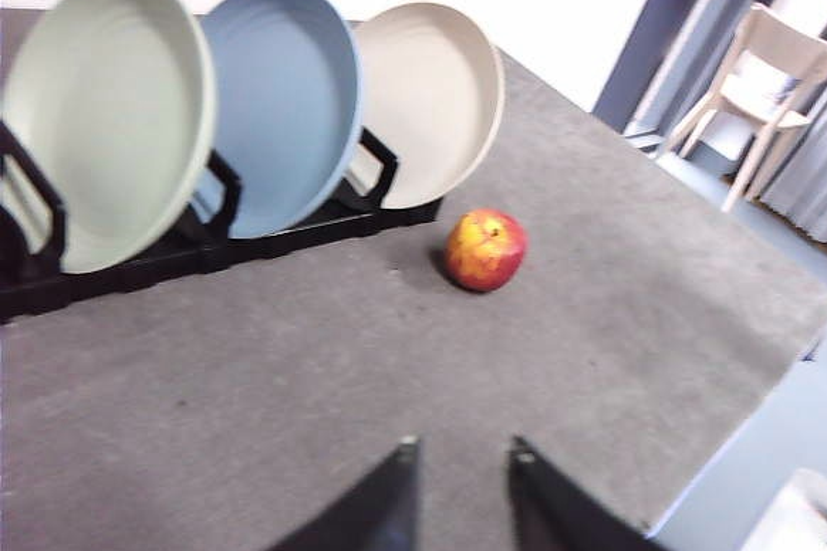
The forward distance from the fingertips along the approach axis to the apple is 0.438 m.
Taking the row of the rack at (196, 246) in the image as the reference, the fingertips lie below it.
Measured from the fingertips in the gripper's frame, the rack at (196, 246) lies 0.198 m to the left, 0.038 m down and 0.353 m forward.
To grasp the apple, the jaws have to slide right.
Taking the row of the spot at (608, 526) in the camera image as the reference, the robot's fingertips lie above it.
